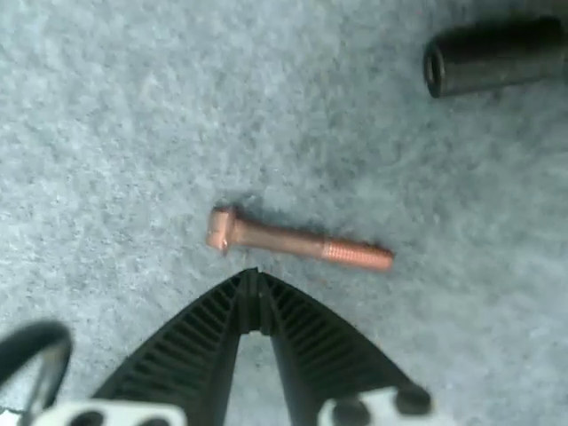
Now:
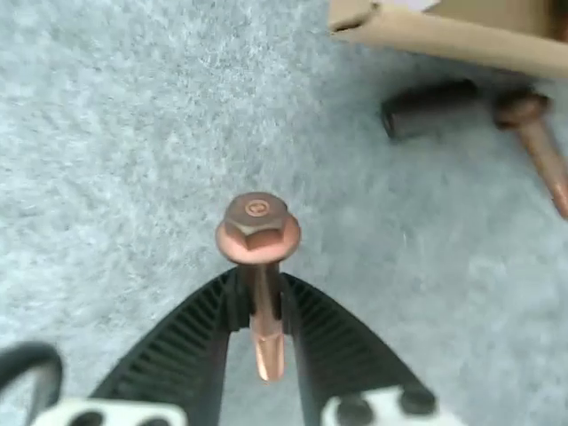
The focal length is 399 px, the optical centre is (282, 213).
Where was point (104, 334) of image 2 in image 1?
[79, 299]
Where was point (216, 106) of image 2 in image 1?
[206, 41]
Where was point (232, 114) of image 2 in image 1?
[225, 54]
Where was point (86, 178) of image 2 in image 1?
[50, 125]
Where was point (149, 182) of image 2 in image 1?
[124, 133]
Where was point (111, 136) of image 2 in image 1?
[76, 74]
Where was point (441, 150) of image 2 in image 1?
[498, 113]
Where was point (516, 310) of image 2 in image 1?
[564, 316]
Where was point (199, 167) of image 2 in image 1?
[184, 118]
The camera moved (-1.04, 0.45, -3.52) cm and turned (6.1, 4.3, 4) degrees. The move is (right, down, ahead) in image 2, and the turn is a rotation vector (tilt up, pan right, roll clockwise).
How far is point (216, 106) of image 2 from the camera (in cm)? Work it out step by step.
Same point in image 1: (206, 41)
Lens distortion: small
Without the rotation = (206, 41) rotated by (-6.1, -4.3, -4) degrees = (168, 93)
Disparity in x = 168 - 216 = -48 px
Pixels from centre = 168 - 282 = -114 px
Depth = (focal length * move right - pixels from centre * move ahead) / disparity = (399 * (-1.04) - (-114) * (-3.52)) / (-48) = (-414.96 - 401.28) / (-48) = -816.24 / (-48) = 17.0 cm
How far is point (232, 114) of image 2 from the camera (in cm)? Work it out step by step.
Same point in image 1: (225, 54)
Lens distortion: small
Without the rotation = (225, 54) rotated by (-6.1, -4.3, -4) degrees = (187, 105)
Disparity in x = 187 - 232 = -45 px
Pixels from centre = 187 - 282 = -95 px
Depth = (focal length * move right - pixels from centre * move ahead) / disparity = (399 * (-1.04) - (-95) * (-3.52)) / (-45) = (-414.96 - 334.4) / (-45) = -749.36 / (-45) = 16.7 cm
